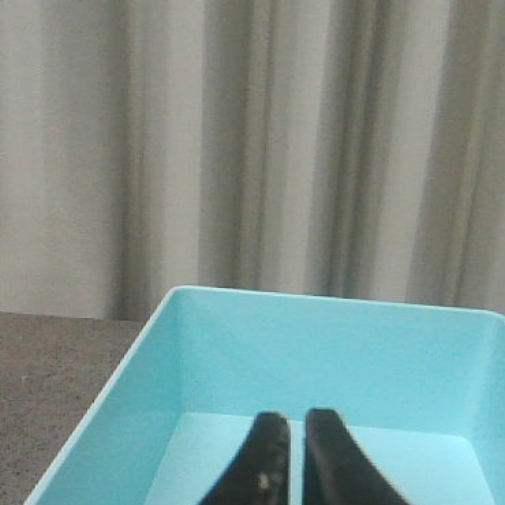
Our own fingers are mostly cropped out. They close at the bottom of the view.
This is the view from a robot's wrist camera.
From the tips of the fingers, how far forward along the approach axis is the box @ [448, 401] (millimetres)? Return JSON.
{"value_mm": 342}
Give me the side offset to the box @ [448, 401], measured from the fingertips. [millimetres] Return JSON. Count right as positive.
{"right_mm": 118}
